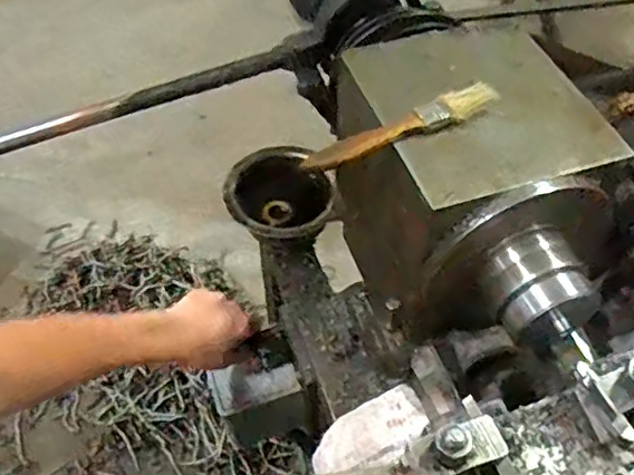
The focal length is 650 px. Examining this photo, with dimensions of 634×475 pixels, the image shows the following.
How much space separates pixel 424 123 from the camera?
44.7 centimetres

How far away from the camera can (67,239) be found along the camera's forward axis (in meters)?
1.76

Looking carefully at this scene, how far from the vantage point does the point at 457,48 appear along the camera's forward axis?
0.52 m

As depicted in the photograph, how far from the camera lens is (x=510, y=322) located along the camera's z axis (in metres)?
0.44

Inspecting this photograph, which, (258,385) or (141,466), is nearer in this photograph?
(258,385)

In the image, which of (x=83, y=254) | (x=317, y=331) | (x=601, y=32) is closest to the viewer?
(x=317, y=331)

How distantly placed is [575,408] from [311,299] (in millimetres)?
367

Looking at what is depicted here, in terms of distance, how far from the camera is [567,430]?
0.42 metres

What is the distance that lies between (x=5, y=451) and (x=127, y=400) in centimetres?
25.2

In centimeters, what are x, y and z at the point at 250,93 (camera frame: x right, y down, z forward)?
(-19.1, -41.8, 189.0)

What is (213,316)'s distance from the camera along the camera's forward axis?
2.146 feet

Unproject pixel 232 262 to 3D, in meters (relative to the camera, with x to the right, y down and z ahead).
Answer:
(-0.220, 0.066, 1.714)

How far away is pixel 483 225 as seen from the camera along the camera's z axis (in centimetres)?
42.7

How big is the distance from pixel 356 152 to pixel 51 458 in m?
1.20

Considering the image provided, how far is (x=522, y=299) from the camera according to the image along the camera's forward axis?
43.7 cm

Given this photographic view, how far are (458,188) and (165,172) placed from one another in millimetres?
1691

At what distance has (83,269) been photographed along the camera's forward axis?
1528 mm

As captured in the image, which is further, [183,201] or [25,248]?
[183,201]

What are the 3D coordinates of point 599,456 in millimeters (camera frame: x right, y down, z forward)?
(182, 141, 410)

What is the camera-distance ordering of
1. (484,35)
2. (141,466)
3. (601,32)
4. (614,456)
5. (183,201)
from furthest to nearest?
(601,32)
(183,201)
(141,466)
(484,35)
(614,456)

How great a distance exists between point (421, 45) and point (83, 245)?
4.538 ft

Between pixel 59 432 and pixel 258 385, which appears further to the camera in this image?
pixel 59 432

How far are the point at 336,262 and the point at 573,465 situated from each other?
1.281ft
